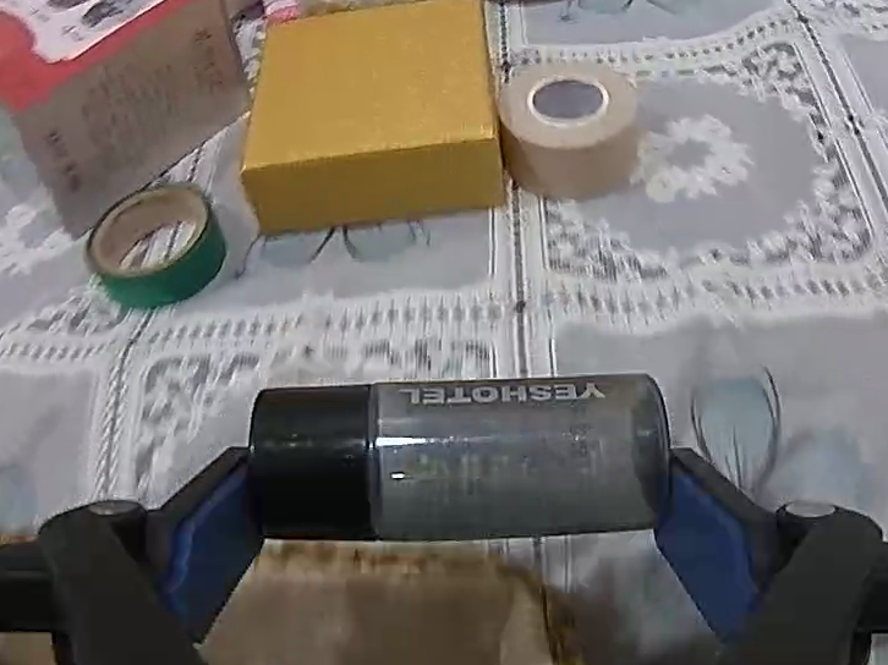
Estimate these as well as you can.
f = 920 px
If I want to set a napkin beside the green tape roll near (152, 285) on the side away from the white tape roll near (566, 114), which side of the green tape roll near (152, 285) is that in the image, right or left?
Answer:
left
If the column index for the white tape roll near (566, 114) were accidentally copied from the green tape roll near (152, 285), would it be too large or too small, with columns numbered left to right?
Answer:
too small
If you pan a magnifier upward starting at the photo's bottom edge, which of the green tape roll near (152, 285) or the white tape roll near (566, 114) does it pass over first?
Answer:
the green tape roll
